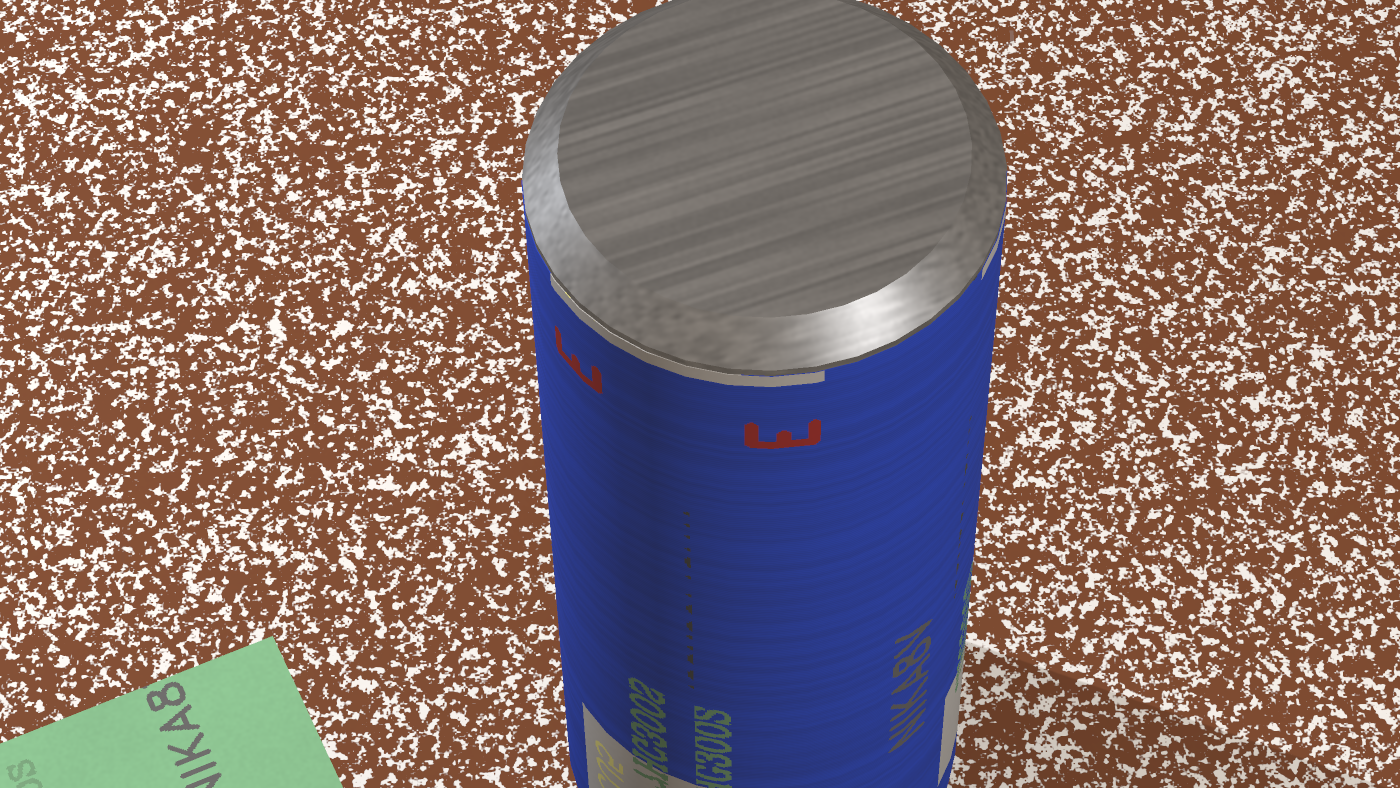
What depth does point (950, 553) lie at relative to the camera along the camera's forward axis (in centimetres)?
44.7

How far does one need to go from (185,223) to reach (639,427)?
17.6 centimetres

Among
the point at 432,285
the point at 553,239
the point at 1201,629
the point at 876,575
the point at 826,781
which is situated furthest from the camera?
the point at 432,285

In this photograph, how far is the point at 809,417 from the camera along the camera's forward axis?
402mm

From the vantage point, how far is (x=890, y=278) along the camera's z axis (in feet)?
1.30

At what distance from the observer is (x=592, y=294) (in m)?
0.40

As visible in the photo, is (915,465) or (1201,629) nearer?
(915,465)

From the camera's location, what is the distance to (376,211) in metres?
0.57

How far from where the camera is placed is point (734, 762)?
46.5 centimetres

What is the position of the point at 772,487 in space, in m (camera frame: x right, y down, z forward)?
(0.008, 0.010, 0.413)

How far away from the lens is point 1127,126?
57.7 cm

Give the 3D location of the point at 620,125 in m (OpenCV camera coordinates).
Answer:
(-0.009, -0.029, 0.408)

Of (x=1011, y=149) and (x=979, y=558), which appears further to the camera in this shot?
(x=1011, y=149)

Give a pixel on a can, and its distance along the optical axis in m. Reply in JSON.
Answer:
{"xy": [763, 391], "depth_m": 0.397}

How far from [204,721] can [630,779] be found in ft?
0.18

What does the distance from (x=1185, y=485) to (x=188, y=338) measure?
0.15 metres

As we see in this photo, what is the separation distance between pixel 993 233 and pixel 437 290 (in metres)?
0.17

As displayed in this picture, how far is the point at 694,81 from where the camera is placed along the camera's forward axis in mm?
411
